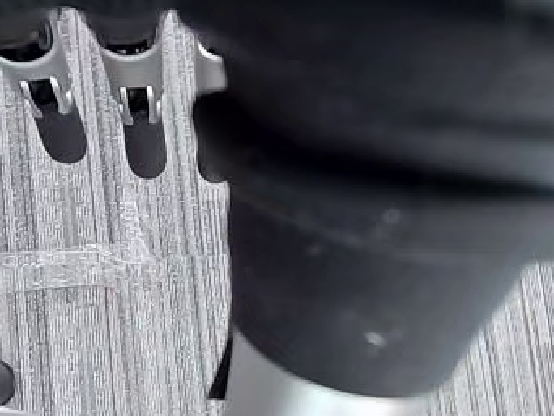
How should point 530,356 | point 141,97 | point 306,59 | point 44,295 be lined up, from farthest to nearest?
point 530,356 → point 44,295 → point 141,97 → point 306,59

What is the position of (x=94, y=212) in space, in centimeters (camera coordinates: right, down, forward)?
(-22.4, 0.5, 58.3)

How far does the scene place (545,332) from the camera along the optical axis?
39.17 inches

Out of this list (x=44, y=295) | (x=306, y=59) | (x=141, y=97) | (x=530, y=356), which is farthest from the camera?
(x=530, y=356)

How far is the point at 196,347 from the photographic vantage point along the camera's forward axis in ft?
2.031

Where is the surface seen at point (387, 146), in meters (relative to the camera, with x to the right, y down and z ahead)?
(0.011, -0.006, 0.053)

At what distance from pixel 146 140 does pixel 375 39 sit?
0.563ft

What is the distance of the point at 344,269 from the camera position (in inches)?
2.35

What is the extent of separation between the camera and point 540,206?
0.195 ft

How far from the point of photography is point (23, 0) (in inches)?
2.61

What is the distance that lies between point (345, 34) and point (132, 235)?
586 millimetres

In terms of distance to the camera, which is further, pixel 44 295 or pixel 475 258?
pixel 44 295

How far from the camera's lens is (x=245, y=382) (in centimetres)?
7.4

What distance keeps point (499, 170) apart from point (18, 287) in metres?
0.574

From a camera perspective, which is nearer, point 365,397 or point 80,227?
point 365,397

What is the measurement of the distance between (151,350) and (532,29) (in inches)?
23.60

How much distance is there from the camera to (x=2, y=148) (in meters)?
0.544

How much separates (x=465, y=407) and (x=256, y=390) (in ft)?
2.921

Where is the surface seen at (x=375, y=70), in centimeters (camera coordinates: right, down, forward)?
(0.9, -1.3, 5.1)

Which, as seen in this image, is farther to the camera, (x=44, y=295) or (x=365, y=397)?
(x=44, y=295)

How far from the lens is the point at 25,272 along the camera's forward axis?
53.0 cm

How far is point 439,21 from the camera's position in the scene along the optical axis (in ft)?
0.162
